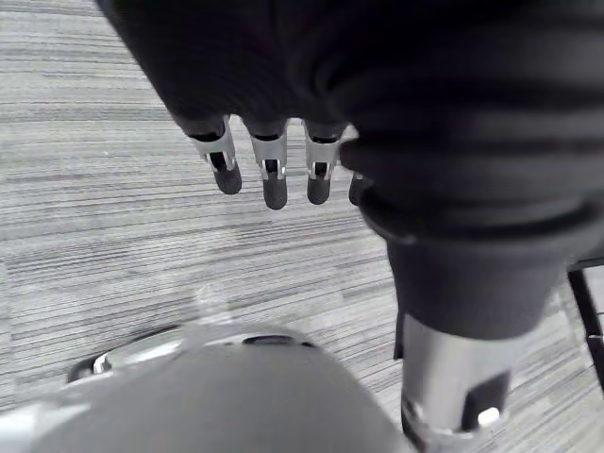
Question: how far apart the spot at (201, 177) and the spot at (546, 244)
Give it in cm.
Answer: 54.7

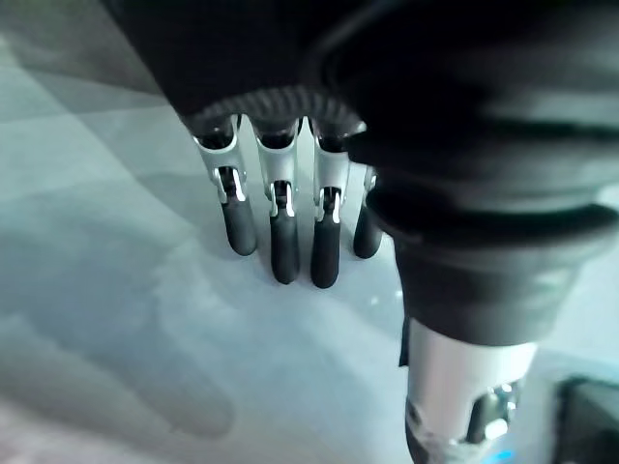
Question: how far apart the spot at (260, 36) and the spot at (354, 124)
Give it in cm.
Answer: 3.9

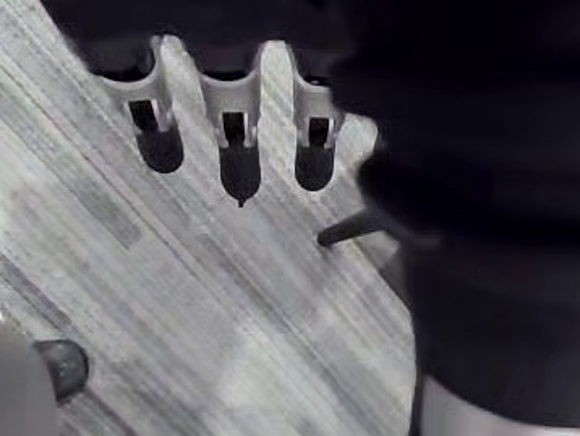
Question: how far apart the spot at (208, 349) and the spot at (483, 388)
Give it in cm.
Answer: 54.7

